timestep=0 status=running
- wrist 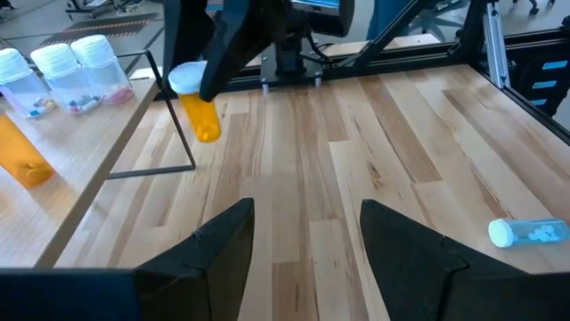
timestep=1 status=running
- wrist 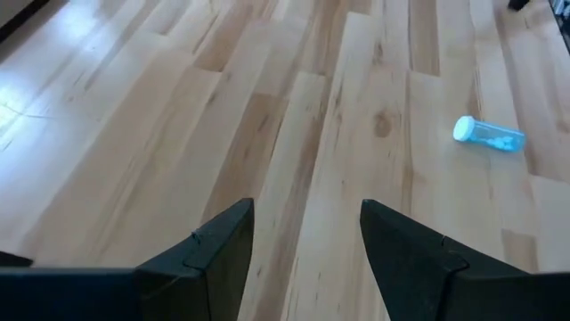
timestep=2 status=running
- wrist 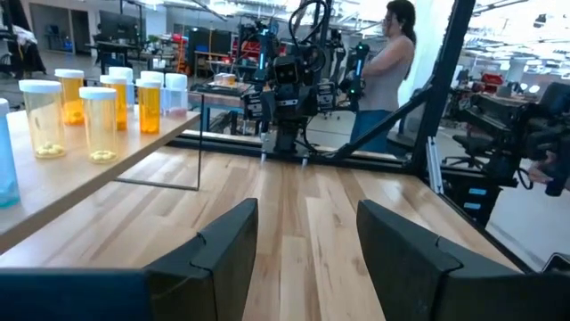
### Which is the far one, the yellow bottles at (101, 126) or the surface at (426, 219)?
In terms of distance to the camera, between the yellow bottles at (101, 126) and the surface at (426, 219) the larger belongs to the surface at (426, 219).

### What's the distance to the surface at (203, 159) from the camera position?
The estimated depth of the surface at (203, 159) from the camera is 689 millimetres.

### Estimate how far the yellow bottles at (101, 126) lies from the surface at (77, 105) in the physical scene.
The Euclidean distance from the surface at (77, 105) to the yellow bottles at (101, 126) measures 136 millimetres.

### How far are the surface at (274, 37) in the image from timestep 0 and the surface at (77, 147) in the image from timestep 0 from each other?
The real-world distance between the surface at (274, 37) in the image from timestep 0 and the surface at (77, 147) in the image from timestep 0 is approximately 192 millimetres.

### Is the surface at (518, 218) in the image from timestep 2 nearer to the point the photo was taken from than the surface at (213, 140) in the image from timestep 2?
no

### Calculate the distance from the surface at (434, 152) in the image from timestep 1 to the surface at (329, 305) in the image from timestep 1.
The surface at (434, 152) in the image from timestep 1 and the surface at (329, 305) in the image from timestep 1 are 189 millimetres apart.

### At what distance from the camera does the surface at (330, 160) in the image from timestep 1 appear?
The surface at (330, 160) in the image from timestep 1 has a depth from the camera of 292 millimetres.

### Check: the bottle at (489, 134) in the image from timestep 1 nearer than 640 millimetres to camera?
yes

